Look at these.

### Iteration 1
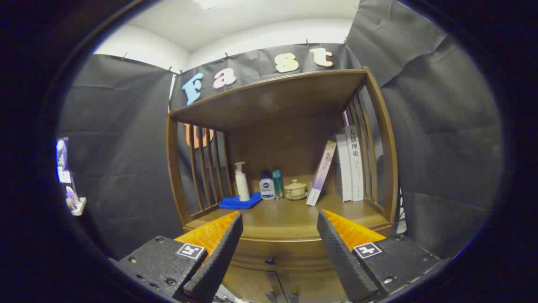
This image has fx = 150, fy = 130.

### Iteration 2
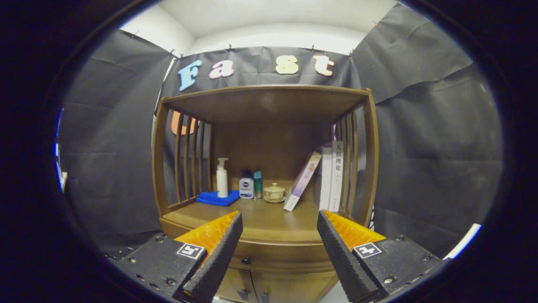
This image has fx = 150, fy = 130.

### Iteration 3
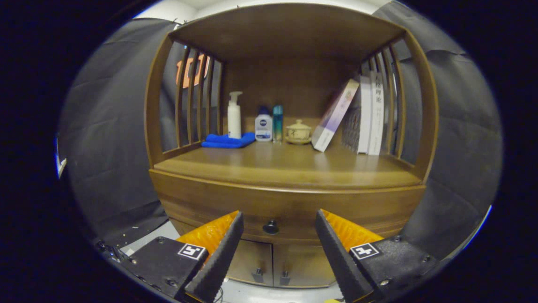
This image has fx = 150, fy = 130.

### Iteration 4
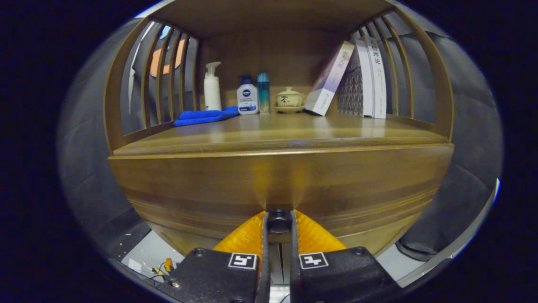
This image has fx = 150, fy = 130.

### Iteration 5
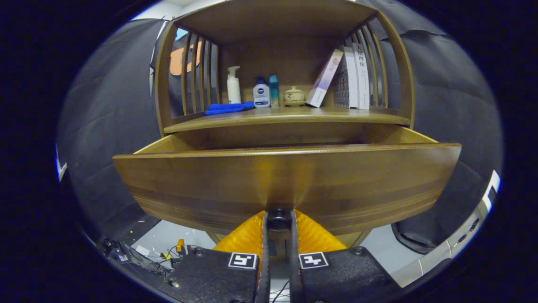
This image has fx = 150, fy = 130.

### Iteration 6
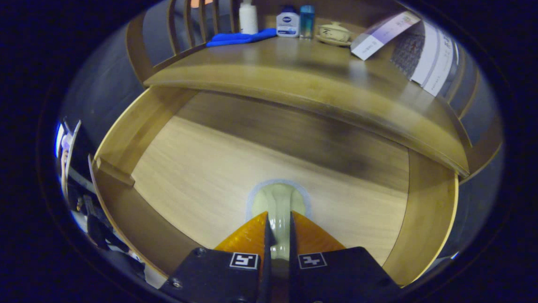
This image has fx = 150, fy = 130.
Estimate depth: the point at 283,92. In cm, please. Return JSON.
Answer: {"value_cm": 11.4}
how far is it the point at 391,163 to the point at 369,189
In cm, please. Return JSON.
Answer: {"value_cm": 7.8}
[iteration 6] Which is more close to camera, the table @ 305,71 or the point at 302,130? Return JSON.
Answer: {"value": "table @ 305,71"}
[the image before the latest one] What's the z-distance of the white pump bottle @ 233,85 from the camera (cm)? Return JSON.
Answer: {"value_cm": 50.0}
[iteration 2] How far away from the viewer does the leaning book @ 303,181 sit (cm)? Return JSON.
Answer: {"value_cm": 46.3}
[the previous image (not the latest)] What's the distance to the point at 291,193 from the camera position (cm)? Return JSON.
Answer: {"value_cm": 13.7}
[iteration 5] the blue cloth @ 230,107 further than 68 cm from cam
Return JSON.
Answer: {"value": false}
